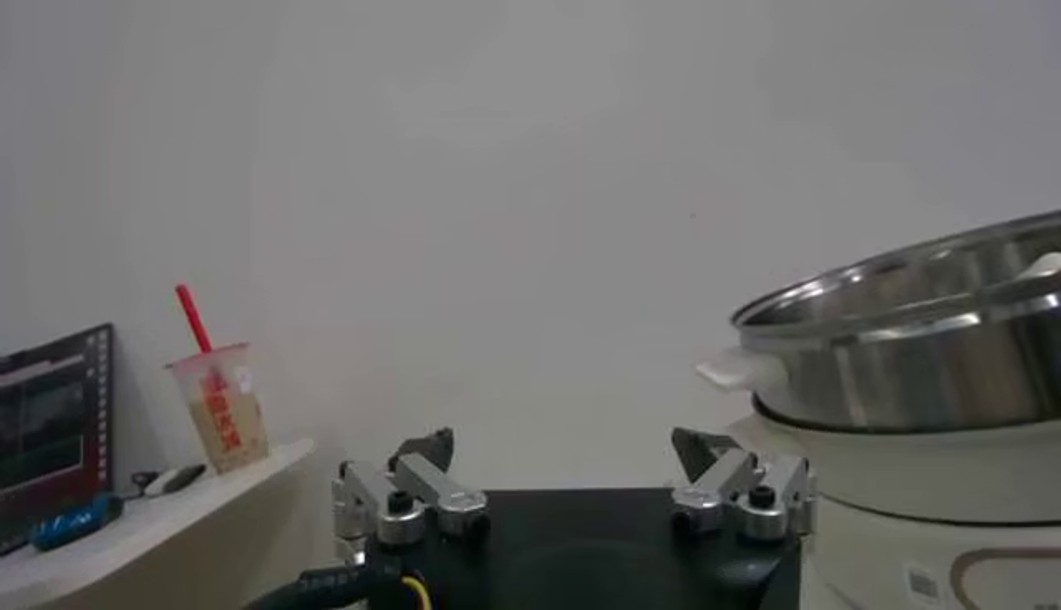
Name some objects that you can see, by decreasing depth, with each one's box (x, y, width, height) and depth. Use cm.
red straw: [176, 283, 36, 70]; 66.1 cm
plastic drink cup: [167, 343, 102, 129]; 63.9 cm
blue black tool: [30, 492, 94, 58]; 51.1 cm
white electric cooker: [698, 214, 363, 396]; 30.8 cm
stainless steel pot: [698, 212, 363, 221]; 28.9 cm

